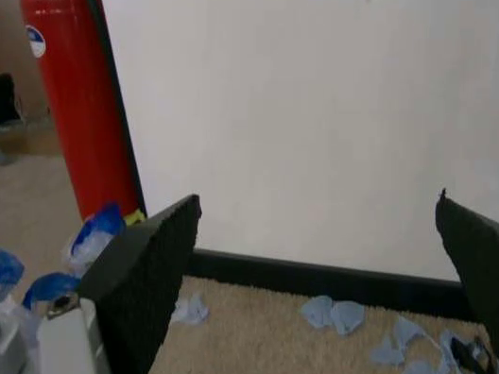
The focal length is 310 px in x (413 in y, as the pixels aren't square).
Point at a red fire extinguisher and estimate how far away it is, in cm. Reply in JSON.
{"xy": [76, 100], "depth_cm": 52.9}
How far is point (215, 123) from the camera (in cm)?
50.2
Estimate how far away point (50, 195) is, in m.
1.028
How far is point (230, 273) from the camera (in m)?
0.579
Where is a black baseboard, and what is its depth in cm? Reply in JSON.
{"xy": [321, 282], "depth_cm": 52.5}
